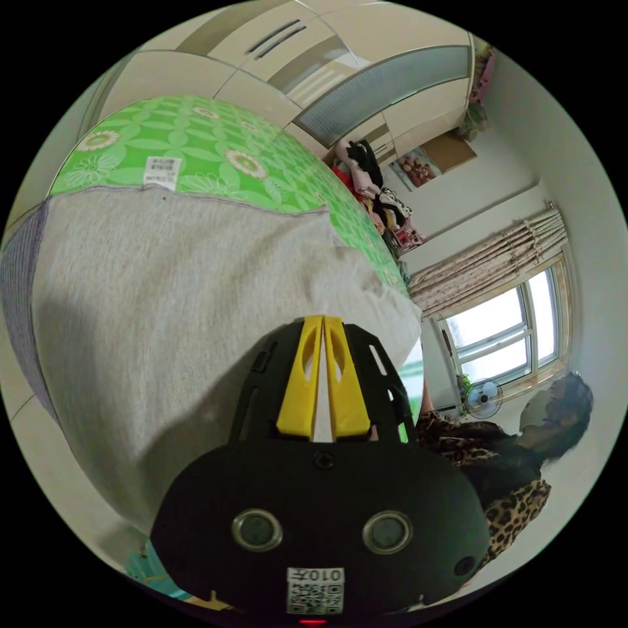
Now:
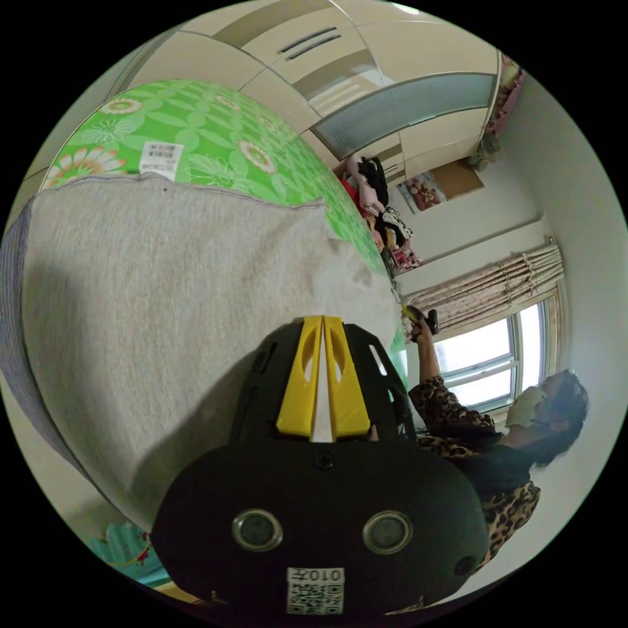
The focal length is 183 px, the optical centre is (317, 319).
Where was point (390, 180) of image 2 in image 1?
[381, 160]
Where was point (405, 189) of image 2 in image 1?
[398, 167]
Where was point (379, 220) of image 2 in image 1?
[377, 202]
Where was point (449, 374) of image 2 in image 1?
[464, 348]
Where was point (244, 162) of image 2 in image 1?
[234, 173]
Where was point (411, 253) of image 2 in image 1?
[413, 231]
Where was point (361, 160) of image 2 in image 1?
[349, 145]
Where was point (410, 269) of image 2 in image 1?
[414, 248]
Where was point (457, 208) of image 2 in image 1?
[453, 180]
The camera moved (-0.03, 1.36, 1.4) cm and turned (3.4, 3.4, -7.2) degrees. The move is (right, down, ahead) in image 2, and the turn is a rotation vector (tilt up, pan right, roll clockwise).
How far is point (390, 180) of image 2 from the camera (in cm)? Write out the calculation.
In image 1: (381, 160)
Lens distortion: too large to triangulate
Depth by eye ≈ 188.6 cm
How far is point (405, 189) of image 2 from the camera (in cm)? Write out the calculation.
In image 1: (398, 167)
Lens distortion: too large to triangulate
Depth by eye ≈ 221.5 cm
